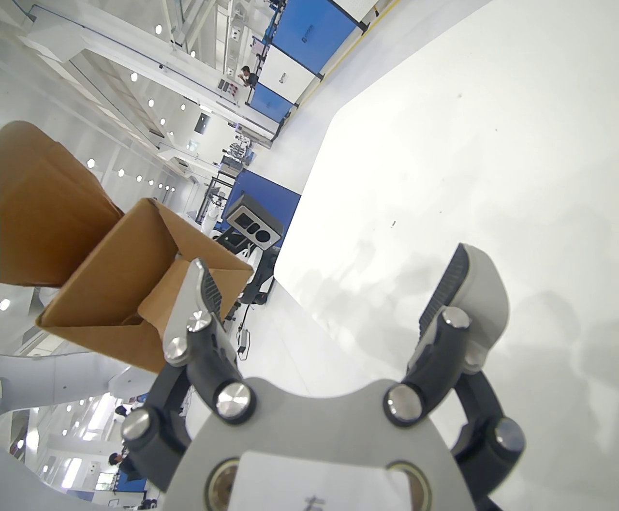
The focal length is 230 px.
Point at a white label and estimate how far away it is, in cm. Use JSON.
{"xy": [267, 481], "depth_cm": 4.4}
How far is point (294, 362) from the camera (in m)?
1.91
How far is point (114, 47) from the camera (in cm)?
345.2
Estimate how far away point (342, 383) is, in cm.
139.5
